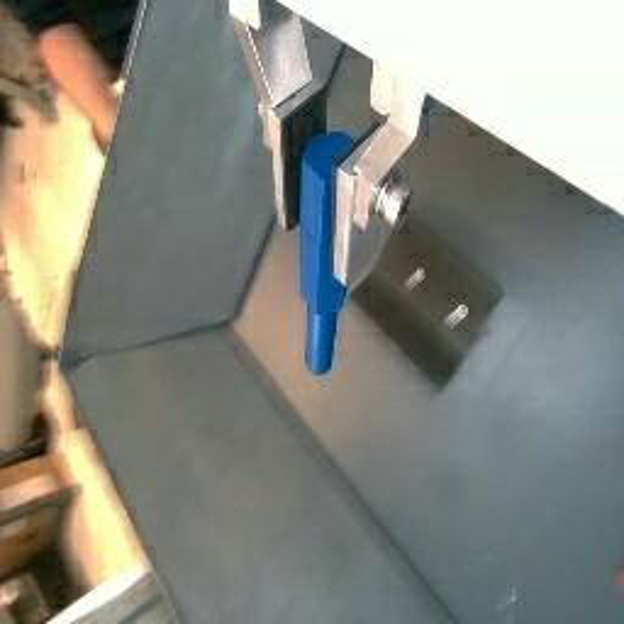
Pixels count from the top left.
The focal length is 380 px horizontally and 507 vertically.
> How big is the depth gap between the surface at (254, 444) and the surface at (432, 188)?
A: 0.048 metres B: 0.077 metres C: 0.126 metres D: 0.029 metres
B
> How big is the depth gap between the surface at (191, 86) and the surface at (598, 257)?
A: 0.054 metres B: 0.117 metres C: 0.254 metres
B
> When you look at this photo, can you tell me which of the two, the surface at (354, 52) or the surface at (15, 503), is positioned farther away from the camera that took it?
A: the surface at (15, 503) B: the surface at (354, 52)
A
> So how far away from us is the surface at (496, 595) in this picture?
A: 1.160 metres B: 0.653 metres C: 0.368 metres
C
